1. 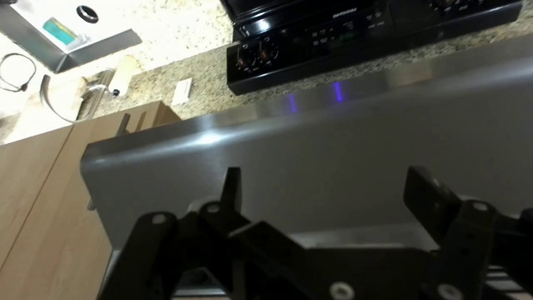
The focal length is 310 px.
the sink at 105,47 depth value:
130.7 centimetres
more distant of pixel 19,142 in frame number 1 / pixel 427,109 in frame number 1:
Pixel 19,142 in frame number 1
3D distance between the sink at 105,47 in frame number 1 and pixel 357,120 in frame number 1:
135.3 centimetres
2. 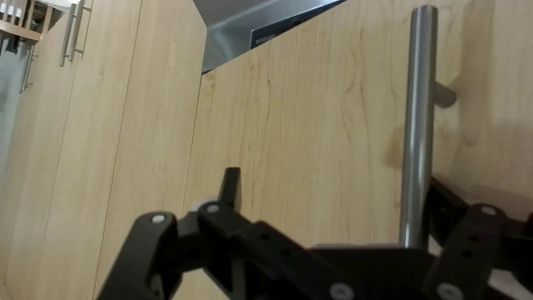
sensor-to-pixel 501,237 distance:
10.5 centimetres
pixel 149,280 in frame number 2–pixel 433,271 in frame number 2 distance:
7.3 centimetres
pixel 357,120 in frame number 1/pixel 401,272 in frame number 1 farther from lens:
Pixel 357,120 in frame number 1
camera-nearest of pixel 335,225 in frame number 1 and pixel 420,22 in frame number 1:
Pixel 335,225 in frame number 1
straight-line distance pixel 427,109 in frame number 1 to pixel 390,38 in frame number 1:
67.0 centimetres
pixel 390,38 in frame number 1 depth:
84.6 centimetres
